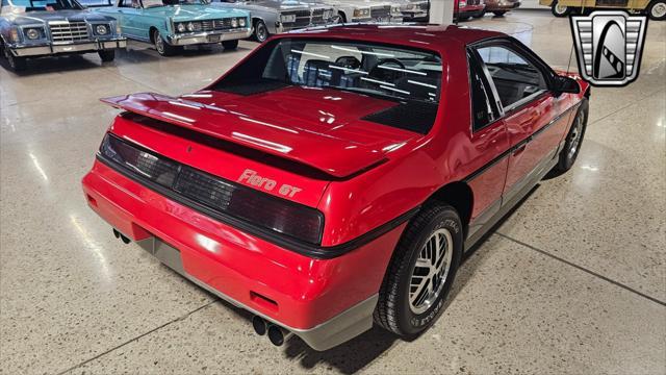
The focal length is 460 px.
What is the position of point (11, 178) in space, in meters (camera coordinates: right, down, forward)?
(-2.77, -0.08, 3.94)

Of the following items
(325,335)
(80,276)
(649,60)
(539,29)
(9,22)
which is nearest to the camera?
(325,335)

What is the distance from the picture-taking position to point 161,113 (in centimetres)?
199

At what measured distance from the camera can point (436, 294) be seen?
2.20 m

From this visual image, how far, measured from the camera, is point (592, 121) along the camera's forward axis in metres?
5.58

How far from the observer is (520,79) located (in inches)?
127

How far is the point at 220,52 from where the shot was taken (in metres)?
10.8

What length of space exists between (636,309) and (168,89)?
6651 millimetres

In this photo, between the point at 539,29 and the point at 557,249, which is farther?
the point at 539,29

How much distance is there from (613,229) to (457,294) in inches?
56.5

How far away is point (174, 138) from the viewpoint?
200 centimetres

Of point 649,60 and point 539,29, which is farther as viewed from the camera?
point 539,29

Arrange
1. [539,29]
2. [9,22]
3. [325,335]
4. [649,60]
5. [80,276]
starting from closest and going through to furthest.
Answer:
[325,335], [80,276], [9,22], [649,60], [539,29]

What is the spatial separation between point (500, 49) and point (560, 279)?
1.40m

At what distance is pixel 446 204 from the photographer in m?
2.10

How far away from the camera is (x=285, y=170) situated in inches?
65.3

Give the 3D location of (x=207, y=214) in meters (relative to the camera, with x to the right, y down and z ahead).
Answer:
(-0.49, 0.10, 1.78)

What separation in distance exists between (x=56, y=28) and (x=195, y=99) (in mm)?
7359

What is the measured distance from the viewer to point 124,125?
88.8 inches

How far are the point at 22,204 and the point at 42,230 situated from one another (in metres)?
0.56

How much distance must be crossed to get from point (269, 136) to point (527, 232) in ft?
6.98

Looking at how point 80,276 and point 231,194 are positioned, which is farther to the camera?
point 80,276

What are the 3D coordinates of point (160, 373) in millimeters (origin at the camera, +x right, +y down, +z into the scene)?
(-736, 794, 1950)
